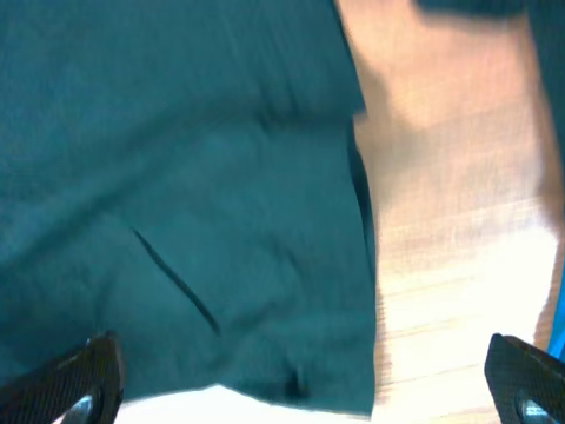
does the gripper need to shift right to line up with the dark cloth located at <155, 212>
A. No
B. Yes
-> A.
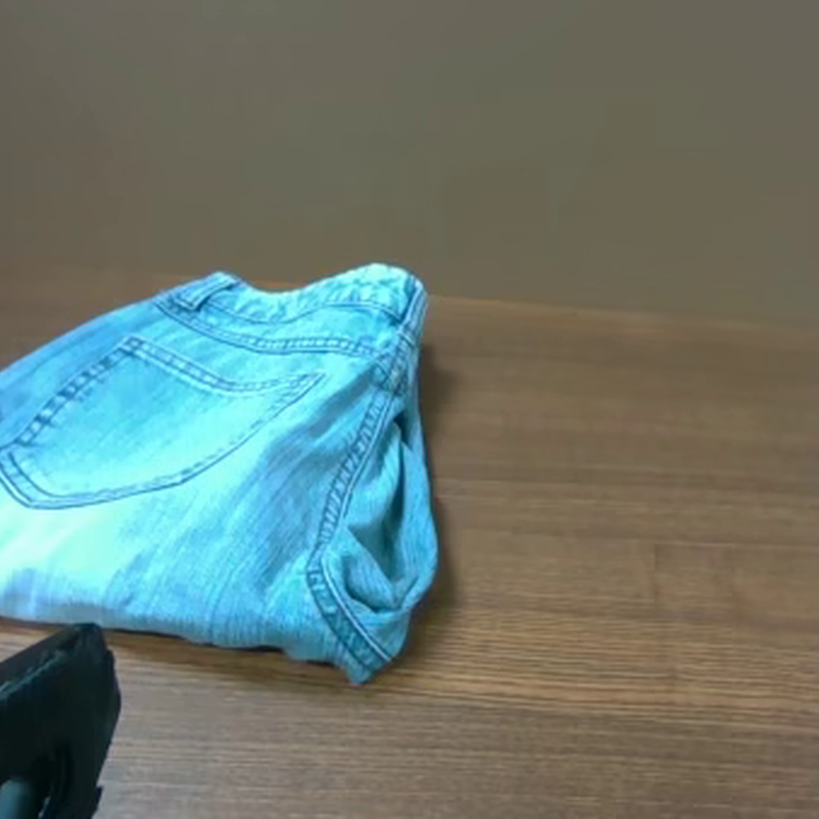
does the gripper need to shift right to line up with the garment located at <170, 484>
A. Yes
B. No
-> B.
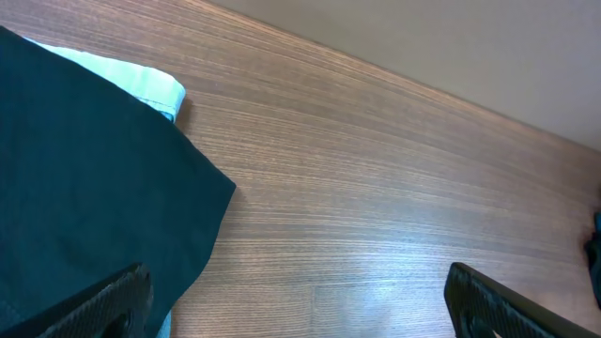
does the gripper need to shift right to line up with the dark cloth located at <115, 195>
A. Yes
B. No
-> B.
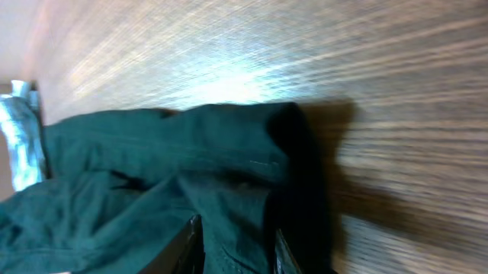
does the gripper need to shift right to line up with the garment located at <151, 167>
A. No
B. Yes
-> A.
